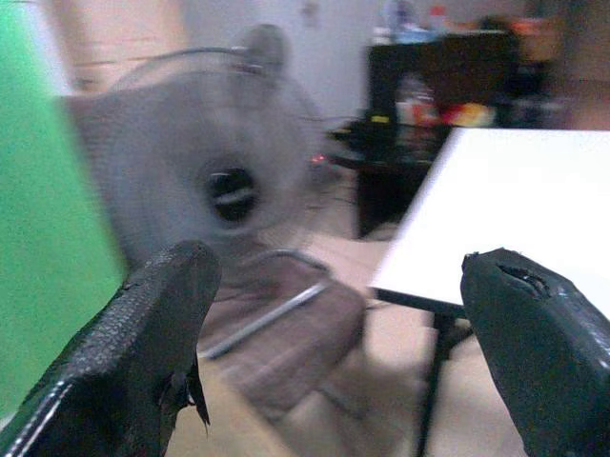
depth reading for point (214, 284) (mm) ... 102
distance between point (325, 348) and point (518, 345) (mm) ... 751
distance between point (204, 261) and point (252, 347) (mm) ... 706
